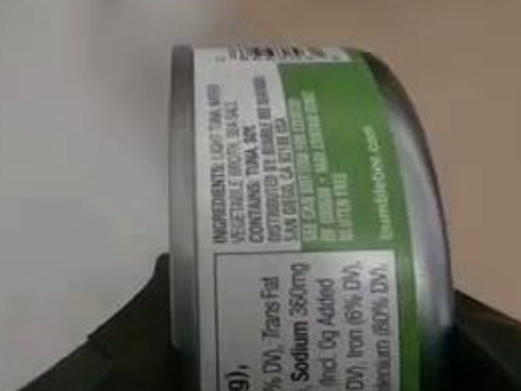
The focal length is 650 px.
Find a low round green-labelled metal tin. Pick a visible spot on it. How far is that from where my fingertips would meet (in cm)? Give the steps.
Where the fingertips would meet: at (295, 286), depth ≈ 10.9 cm
Low round green-labelled metal tin: at (349, 89), depth ≈ 8.5 cm
Forward = object depth - fingertip depth = 8.5 - 10.9 = -2.4 cm
Right of the fingertips ≈ 0.5 cm
Down from the fingertips ≈ -3.0 cm
Straight-line distance = √(forward² + right² + down²) = √((-2.4)² + 0.5² + (-3.0)²) = 3.9 cm
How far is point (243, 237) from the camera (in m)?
0.074
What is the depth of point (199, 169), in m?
0.077
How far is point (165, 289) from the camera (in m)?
0.092
